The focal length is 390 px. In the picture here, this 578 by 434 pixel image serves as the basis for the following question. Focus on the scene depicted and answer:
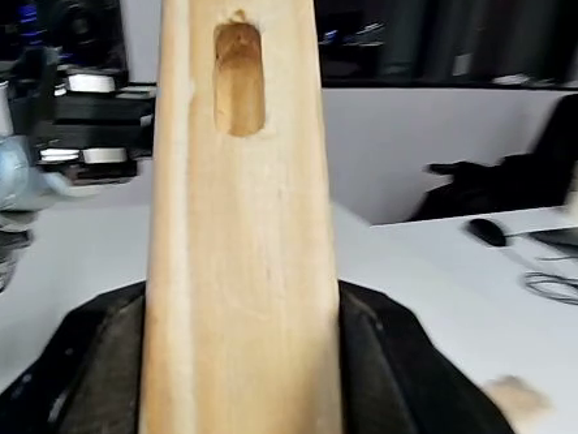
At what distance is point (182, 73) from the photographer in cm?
9.6

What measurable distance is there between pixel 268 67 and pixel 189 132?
24 millimetres

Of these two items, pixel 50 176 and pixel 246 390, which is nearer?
pixel 246 390

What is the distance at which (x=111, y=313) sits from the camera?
0.067 m

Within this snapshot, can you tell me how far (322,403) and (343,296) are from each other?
2.2 cm

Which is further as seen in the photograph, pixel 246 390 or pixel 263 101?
pixel 263 101

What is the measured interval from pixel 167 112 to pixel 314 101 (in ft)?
0.112

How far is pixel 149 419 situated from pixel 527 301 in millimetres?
712

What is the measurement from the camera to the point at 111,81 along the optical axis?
0.271 meters

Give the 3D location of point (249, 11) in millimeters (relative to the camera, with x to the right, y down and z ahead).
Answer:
(-10, -49, 103)

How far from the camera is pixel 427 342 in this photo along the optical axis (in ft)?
0.213

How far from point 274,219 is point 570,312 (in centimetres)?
70.7

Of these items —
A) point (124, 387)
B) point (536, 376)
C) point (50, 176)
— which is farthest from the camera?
point (536, 376)

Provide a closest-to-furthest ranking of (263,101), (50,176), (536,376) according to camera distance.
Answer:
(263,101) < (50,176) < (536,376)

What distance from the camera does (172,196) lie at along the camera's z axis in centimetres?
8.6

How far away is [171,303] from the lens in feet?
0.254

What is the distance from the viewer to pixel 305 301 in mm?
80

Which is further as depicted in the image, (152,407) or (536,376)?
(536,376)

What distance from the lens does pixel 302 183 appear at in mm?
90

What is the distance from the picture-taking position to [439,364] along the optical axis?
61 mm

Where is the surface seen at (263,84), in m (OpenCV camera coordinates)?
(-0.006, -0.030, 0.096)

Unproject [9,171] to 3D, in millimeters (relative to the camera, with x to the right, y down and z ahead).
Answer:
(-199, -33, 274)
